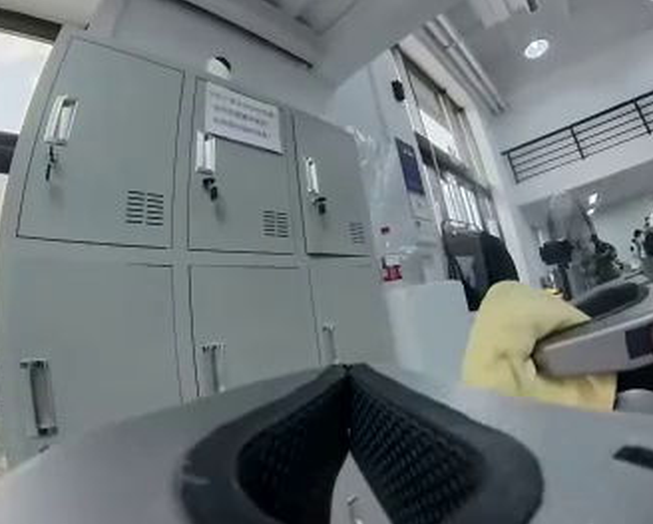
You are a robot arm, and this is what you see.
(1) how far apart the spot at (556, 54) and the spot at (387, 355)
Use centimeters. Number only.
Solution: 693.6
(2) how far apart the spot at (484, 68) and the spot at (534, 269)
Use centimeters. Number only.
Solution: 400.6
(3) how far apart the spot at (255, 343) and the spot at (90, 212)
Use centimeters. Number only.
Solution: 39.6
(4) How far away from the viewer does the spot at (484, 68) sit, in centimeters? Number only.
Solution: 464.3
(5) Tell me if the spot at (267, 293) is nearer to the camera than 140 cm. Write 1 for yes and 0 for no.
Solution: 1
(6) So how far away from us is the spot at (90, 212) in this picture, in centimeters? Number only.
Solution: 43.6
